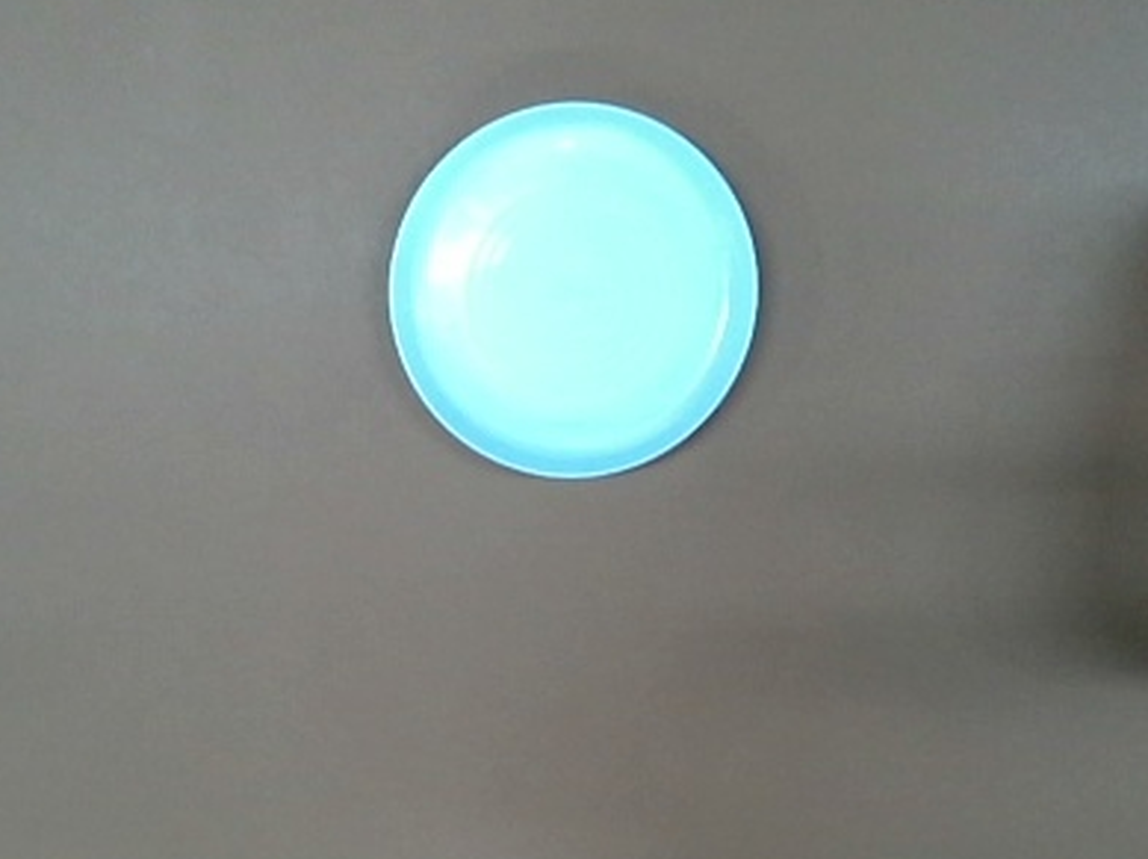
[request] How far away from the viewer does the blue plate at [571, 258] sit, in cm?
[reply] 58.2 centimetres
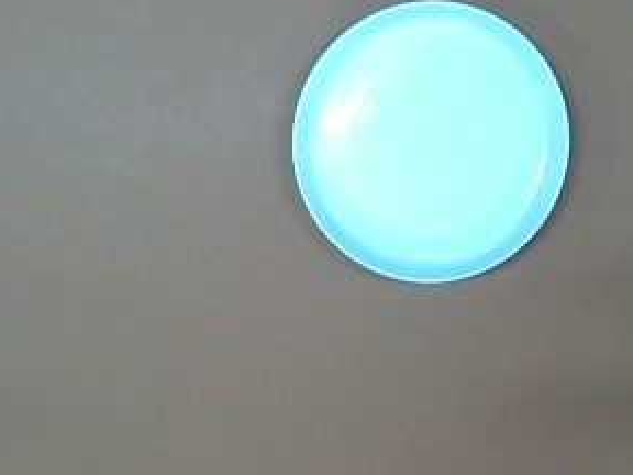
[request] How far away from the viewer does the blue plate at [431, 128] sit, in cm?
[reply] 57.9 centimetres
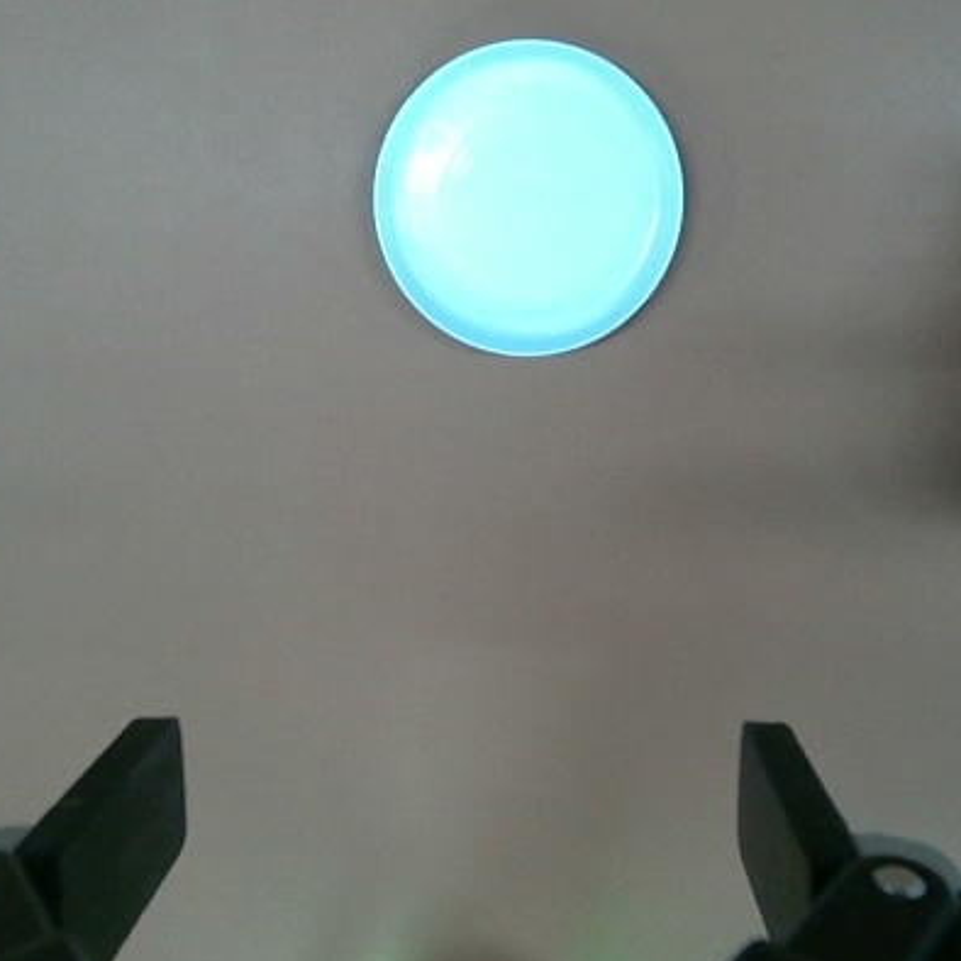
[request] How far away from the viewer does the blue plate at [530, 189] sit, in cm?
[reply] 57.4 centimetres
